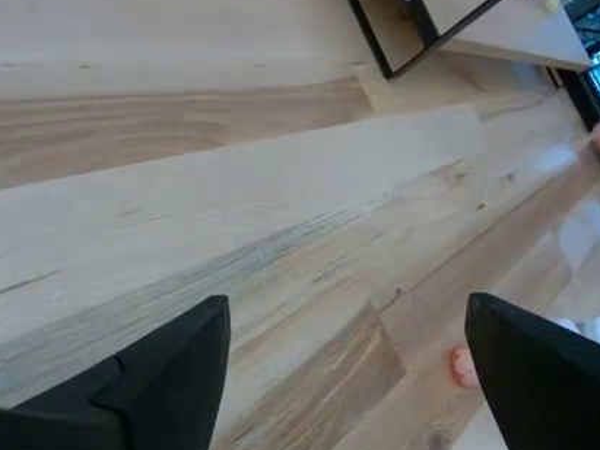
Q1. Say the depth of the surface at (218, 162).
A1. About 20.5 cm

Q2. How far off is the surface at (168, 92) from whoever took this picture?
A2. About 20.2 cm

Q3. How far is the surface at (218, 162) from the surface at (526, 15)?
A3. About 39.8 cm

Q4. Of the two, the surface at (456, 354) and the surface at (24, 376), which is closest to the camera?
A4. The surface at (24, 376)

